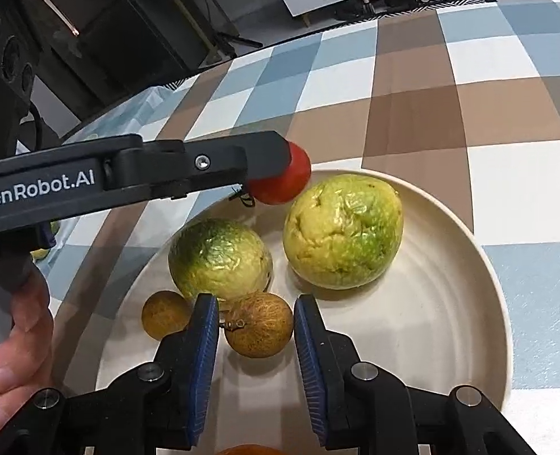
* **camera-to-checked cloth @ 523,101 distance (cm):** 17.0
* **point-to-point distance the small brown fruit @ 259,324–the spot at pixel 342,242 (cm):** 4.2
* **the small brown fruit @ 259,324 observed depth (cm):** 12.0
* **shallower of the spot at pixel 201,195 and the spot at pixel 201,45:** spot at pixel 201,195
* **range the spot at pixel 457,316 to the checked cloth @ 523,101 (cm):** 14.9
